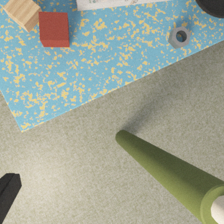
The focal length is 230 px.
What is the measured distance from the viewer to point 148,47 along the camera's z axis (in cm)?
39.7

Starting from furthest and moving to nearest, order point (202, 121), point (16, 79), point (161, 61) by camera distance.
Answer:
point (202, 121), point (161, 61), point (16, 79)

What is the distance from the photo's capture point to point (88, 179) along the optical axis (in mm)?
1317

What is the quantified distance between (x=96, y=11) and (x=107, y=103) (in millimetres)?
948

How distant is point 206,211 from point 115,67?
0.979 feet

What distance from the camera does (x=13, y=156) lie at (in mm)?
1255

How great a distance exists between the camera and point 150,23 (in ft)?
1.300

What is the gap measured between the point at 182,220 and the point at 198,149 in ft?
1.482

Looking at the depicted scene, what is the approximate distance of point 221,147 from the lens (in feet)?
4.714

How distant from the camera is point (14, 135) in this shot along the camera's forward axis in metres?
1.253

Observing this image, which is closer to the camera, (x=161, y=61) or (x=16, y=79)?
(x=16, y=79)

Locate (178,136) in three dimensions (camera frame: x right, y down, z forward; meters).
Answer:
(0.413, 0.154, 1.393)

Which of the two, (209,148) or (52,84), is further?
(209,148)

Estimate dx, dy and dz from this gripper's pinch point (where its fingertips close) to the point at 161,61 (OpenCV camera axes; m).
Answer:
(0.077, -0.118, 0.299)

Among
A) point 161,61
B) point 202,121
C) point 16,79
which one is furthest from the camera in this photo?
point 202,121

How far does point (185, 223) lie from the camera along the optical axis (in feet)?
4.639

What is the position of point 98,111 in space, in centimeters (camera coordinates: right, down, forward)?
(-7.6, -0.4, 131.6)

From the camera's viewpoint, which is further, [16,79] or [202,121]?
[202,121]

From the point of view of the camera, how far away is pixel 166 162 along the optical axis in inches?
23.70

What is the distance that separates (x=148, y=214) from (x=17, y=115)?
123.7 centimetres

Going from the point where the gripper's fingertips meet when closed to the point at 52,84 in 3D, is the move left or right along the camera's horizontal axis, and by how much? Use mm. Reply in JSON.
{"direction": "left", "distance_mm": 108}

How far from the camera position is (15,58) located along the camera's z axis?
14.40 inches

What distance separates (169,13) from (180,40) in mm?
52

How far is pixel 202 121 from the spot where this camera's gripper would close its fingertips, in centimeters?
142.6

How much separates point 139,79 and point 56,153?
2.092ft

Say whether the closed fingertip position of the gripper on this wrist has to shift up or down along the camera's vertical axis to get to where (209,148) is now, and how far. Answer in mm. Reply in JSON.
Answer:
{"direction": "down", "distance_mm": 200}

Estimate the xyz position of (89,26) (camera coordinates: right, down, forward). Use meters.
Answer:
(-0.038, -0.142, 0.381)
